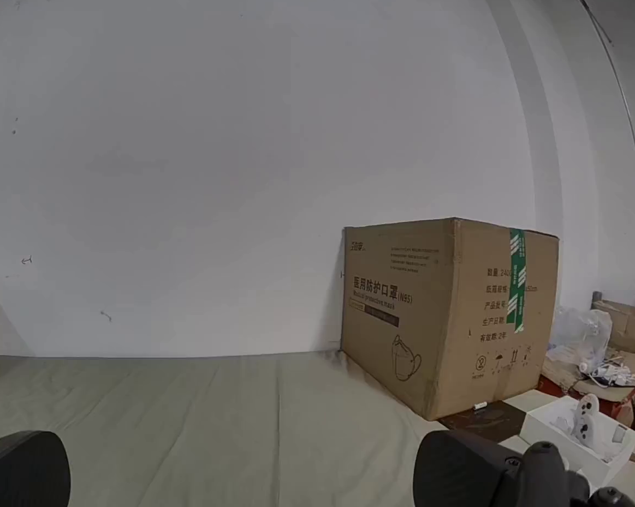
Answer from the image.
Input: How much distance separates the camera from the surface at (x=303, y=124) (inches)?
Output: 45.3
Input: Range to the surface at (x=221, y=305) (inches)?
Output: 42.3
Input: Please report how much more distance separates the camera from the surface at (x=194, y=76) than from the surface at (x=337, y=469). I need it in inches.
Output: 20.1
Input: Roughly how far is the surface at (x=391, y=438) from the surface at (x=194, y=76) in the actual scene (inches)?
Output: 51.6
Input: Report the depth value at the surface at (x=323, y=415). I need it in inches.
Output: 27.5
